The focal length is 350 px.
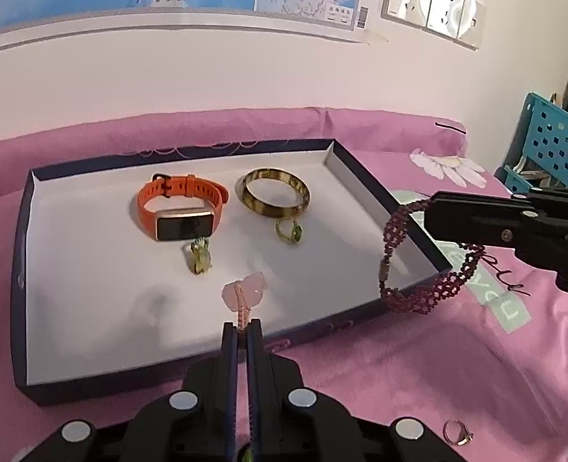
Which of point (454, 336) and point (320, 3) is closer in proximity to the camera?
point (454, 336)

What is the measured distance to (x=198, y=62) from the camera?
31.8 cm

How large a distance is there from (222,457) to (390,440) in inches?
1.51

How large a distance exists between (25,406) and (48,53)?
290mm

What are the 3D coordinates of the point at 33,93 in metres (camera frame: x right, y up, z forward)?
(-0.231, 0.135, 0.245)

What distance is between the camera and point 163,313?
0.20 m

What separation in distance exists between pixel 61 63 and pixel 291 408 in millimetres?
333

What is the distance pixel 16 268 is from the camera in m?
0.16

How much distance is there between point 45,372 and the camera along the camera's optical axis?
14.6 cm

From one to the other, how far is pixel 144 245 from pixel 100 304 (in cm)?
5.8

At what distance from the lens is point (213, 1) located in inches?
11.09

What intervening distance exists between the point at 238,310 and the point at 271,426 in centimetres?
6.7

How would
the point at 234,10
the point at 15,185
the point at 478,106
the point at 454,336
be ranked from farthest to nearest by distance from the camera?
the point at 478,106 → the point at 234,10 → the point at 15,185 → the point at 454,336

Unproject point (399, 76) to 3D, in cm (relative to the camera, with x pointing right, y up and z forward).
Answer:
(17.6, 22.5, 45.6)

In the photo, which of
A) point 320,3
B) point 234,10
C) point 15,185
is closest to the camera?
point 15,185

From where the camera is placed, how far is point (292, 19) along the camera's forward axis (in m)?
0.33

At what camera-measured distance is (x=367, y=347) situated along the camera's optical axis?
216mm

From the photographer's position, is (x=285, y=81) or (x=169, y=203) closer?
(x=169, y=203)

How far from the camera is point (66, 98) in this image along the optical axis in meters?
0.27

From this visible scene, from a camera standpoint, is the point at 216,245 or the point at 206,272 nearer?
the point at 206,272

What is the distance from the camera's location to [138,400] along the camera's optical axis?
15.6 cm

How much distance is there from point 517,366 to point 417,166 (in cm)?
29.3

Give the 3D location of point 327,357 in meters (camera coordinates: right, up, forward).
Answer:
(0.029, -0.078, 0.205)
